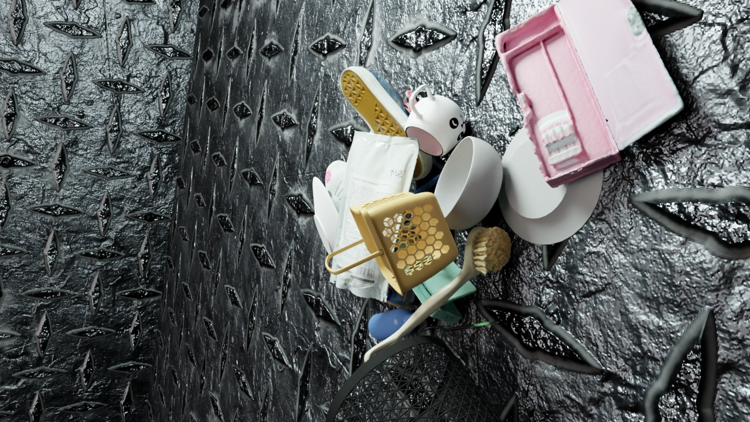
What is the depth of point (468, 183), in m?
0.741
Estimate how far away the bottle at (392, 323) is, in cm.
92.8
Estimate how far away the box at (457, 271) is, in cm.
86.0
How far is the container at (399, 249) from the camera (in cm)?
75.8
